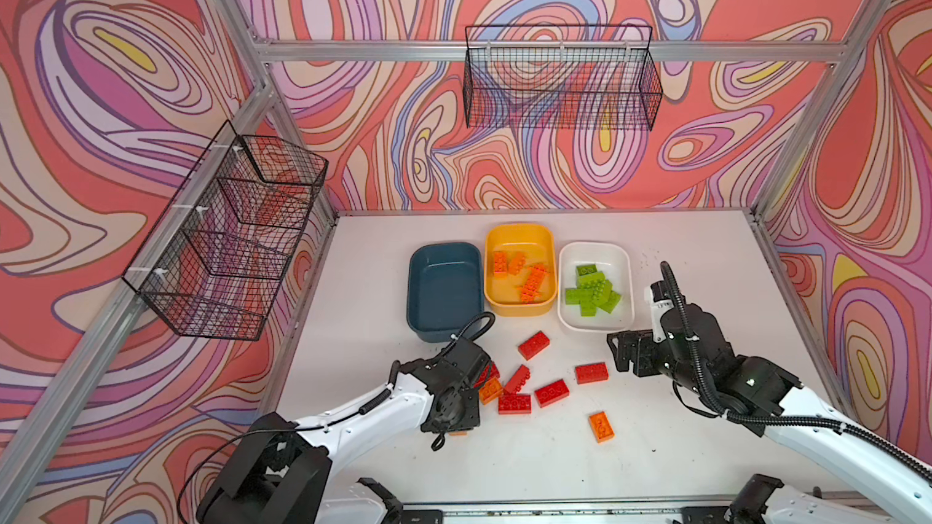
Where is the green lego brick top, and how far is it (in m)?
(592, 283), 1.058 m
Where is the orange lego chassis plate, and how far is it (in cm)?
(532, 284), 106.1 cm
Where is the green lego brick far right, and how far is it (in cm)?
(609, 305), 102.4 cm
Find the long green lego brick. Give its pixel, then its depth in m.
(573, 297), 1.043 m
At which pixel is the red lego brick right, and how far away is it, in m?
(595, 372), 0.919 m
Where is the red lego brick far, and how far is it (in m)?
(530, 346), 0.958 m
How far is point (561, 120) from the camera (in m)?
1.097
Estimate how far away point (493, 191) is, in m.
1.240
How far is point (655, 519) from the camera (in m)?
0.777
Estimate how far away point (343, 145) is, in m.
1.121
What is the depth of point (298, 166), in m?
0.895
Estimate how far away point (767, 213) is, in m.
1.273
